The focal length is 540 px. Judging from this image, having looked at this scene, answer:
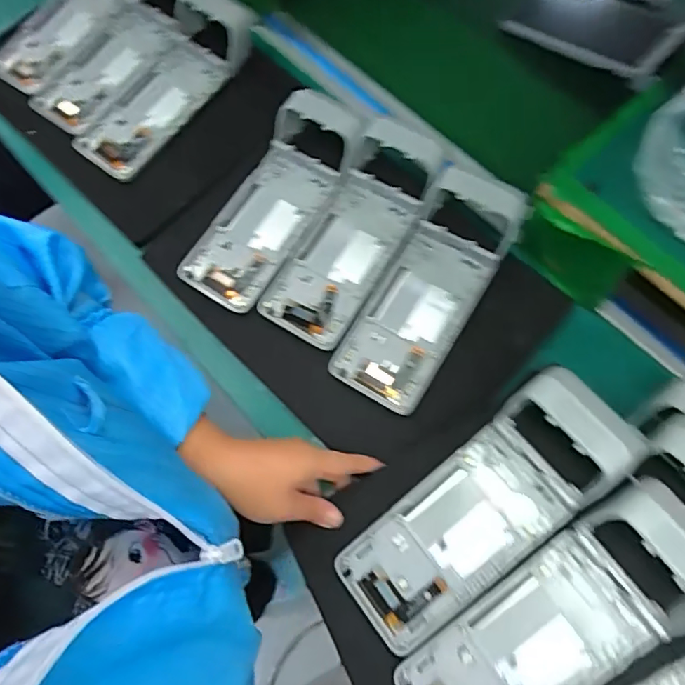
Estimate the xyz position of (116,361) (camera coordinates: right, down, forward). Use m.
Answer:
(-0.154, 0.013, 0.373)

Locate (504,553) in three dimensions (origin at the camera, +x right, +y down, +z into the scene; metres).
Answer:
(0.115, 0.149, 0.385)

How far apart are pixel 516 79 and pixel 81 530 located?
59.7 centimetres

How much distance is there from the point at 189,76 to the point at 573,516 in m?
0.559

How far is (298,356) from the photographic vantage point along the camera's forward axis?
0.484m

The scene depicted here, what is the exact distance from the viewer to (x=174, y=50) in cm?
59.5

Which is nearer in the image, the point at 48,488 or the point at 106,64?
the point at 48,488

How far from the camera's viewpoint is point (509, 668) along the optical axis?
0.366m

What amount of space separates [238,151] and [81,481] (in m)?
0.430

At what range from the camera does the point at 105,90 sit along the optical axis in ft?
1.959

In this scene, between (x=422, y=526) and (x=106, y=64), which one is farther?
(x=106, y=64)

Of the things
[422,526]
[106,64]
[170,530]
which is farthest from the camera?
[106,64]

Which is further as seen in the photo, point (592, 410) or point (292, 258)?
point (292, 258)

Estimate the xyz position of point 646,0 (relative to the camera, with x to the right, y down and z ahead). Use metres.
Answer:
(0.294, -0.331, 0.527)

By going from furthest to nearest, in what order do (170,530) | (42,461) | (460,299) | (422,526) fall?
(460,299)
(422,526)
(170,530)
(42,461)

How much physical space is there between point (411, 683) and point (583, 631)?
0.121 m

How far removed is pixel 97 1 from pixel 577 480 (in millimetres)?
716

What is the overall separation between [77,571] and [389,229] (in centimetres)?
37.2

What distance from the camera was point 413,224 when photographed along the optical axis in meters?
0.498

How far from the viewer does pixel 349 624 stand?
39.5 cm

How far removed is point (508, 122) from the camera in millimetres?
663

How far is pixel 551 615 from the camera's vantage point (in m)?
0.370

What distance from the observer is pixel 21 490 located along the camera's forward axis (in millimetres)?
193
